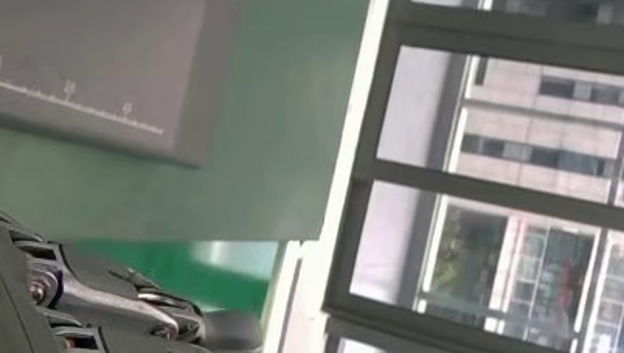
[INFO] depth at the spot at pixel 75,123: 0.39 m.
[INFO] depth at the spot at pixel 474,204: 2.20 m.
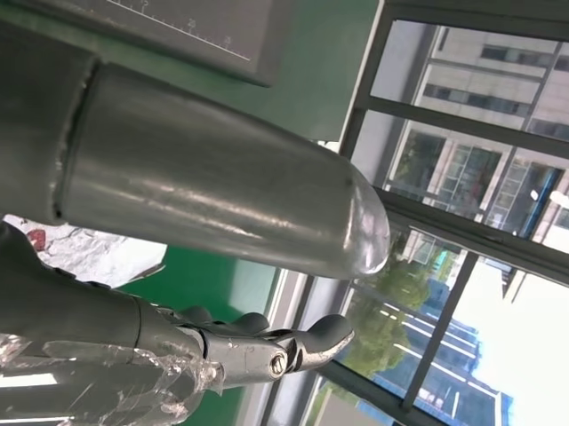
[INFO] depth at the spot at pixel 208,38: 0.34 m.
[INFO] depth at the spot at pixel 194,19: 0.32 m.
